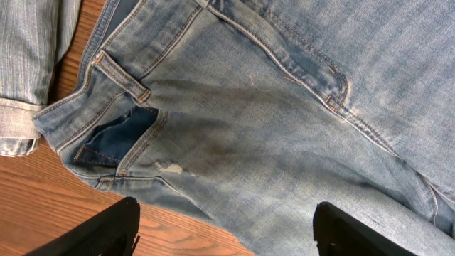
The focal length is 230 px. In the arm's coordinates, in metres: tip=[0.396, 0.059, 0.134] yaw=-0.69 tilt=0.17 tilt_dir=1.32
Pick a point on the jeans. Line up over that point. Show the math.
Jeans: pixel (284, 107)
Where the gripper would land: (237, 125)
Gap right in the image ≈ 0.042 m
Gap up in the image ≈ 0.018 m
Image right, in the arm's axes = (cos(yaw), sin(yaw)) = (cos(-0.69), sin(-0.69)) = (0.771, -0.637)
Image up, in the arm's axes = (-sin(yaw), cos(yaw)) = (0.637, 0.771)
Move = gap right × image right + gap up × image up = 0.042 × (0.771, -0.637) + 0.018 × (0.637, 0.771) = (0.044, -0.013) m
Target = tip + move = (0.396, 0.059) + (0.044, -0.013) = (0.440, 0.046) m
Distance to move = √(0.044² + (-0.013)²) = 0.046 m
Lined up already (within 0.02 m)? 0.046 ≥ 0.02, so no
